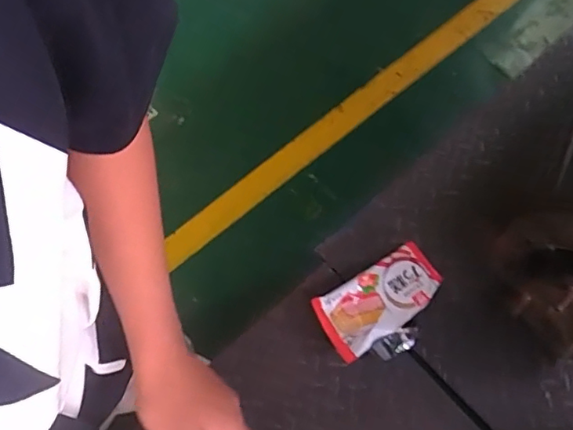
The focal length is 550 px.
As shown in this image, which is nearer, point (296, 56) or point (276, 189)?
point (276, 189)

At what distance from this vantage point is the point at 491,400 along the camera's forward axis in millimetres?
728

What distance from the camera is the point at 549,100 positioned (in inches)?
36.84

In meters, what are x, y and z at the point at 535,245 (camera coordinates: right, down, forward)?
(0.301, 0.037, 0.685)

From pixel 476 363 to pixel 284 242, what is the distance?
0.89 metres

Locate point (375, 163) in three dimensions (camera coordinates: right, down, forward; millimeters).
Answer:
(246, -142, 1540)

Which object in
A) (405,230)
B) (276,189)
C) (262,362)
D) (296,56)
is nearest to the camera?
(262,362)

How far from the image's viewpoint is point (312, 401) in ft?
2.36

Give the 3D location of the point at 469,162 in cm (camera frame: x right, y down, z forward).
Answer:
(28.1, -8.2, 86.6)

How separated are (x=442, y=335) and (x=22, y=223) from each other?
64.5 cm

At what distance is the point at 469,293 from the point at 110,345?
20.26 inches

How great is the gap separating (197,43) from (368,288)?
824 mm

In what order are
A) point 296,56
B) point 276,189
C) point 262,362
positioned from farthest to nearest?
point 296,56
point 276,189
point 262,362

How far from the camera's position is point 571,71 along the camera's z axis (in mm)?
960

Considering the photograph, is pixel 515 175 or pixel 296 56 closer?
pixel 515 175

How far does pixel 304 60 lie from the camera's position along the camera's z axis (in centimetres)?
177.8

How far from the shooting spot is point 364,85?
1664mm

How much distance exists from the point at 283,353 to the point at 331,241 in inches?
6.91

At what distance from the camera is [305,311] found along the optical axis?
2.457ft

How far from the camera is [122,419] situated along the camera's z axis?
68.7 cm

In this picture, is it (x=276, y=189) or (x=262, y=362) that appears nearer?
(x=262, y=362)

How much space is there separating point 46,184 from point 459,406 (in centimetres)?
64.4

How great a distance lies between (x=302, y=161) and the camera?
5.307 feet
